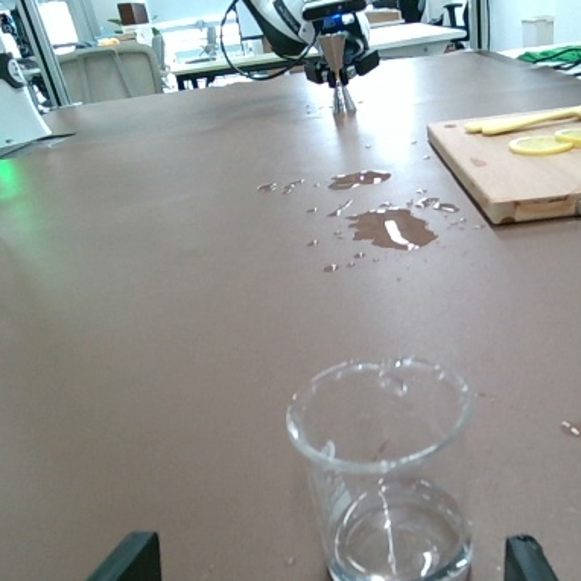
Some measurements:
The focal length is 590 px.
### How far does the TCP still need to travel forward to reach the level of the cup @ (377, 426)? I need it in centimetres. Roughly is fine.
about 8 cm

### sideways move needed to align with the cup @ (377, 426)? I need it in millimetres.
right by 12 mm

